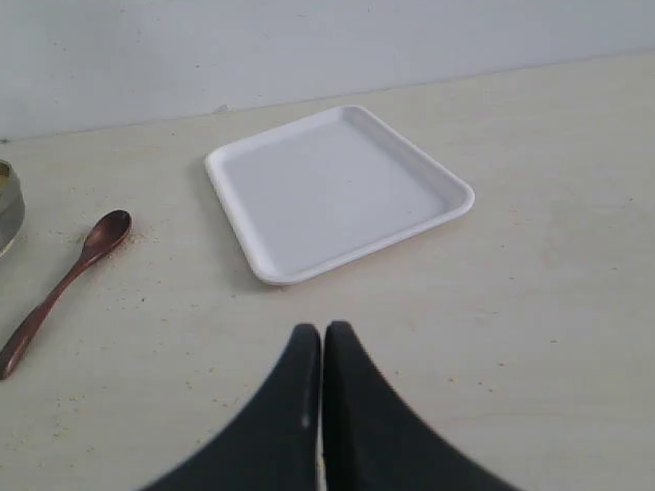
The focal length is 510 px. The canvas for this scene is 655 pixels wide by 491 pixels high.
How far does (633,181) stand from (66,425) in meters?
0.455

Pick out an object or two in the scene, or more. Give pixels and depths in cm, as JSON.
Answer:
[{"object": "spoon", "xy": [59, 291], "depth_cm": 41.9}, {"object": "tray", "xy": [337, 189], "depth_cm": 48.5}]

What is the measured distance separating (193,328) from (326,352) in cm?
29.4

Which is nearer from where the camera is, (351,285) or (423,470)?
(423,470)

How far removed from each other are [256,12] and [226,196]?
0.796ft

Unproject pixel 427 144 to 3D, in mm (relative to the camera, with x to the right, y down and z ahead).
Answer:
(103, -104, 524)

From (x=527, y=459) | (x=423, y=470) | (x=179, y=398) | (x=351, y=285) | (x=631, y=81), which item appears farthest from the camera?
(x=631, y=81)

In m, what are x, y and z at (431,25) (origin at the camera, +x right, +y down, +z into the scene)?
(0.121, -0.257, 0.588)

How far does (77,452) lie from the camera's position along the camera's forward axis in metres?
0.313

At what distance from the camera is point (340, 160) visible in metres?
0.528

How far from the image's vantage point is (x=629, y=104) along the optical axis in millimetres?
517

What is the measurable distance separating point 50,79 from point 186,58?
0.617 feet

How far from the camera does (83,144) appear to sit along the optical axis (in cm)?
67.6

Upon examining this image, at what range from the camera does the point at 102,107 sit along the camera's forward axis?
686 millimetres

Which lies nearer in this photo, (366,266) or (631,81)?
(366,266)

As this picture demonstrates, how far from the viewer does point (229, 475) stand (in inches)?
2.47

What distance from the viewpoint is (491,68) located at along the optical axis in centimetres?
62.1

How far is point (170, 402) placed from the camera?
329 millimetres
